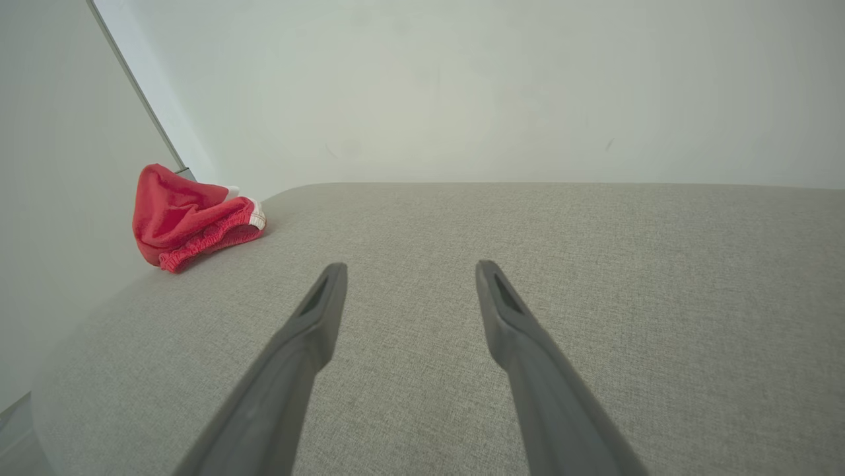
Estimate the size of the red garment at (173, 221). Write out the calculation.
Actual span ≈ 14.5 cm
Opposite edges: (134, 208), (239, 243)
Apparent span = √((239 − 134)² + (243 − 208)²) = 111 px
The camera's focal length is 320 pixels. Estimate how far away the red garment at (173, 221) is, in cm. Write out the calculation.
Depth = focal length × actual span / apparent span = 320 × 14.5 / 111 = 41.8 cm
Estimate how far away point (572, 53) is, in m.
0.445
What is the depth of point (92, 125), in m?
0.764
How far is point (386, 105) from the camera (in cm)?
62.3
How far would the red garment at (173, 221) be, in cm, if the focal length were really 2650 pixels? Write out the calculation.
Depth = focal length × actual span / apparent span = 2650 × 14.5 / 111 = 346.2 cm
